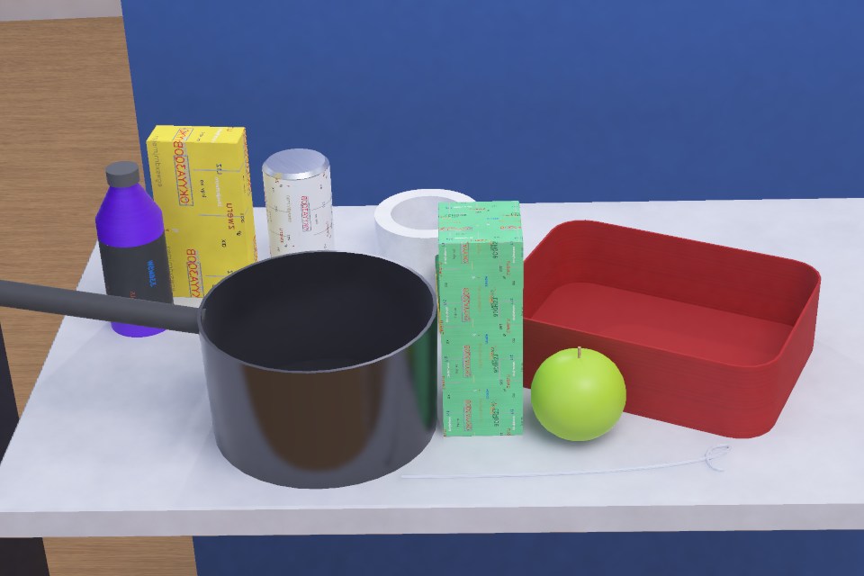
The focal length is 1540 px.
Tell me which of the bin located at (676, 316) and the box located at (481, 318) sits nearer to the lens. The box.
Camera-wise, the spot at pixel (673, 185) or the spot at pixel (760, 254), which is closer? The spot at pixel (760, 254).
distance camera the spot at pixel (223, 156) About 145 centimetres.
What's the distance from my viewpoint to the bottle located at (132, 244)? About 142 centimetres.
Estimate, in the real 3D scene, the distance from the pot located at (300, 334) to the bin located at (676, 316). About 36 centimetres.
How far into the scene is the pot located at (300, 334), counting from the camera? About 141 centimetres.
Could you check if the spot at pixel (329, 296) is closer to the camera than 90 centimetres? Nope.
